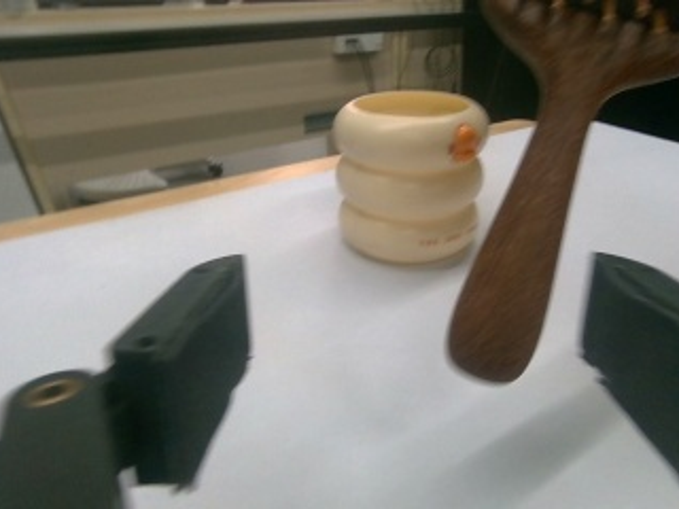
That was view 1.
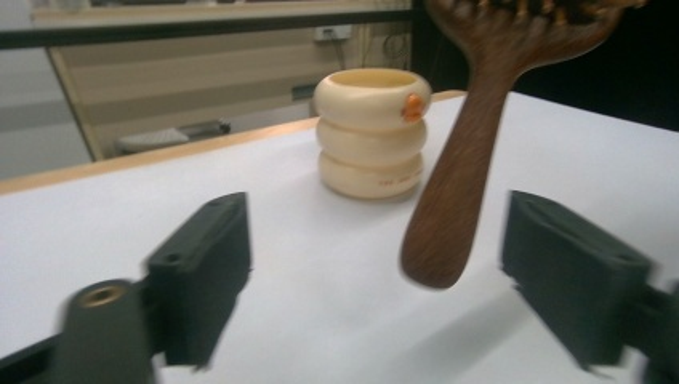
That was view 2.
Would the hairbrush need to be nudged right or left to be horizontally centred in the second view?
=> left
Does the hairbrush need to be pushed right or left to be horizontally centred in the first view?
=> left
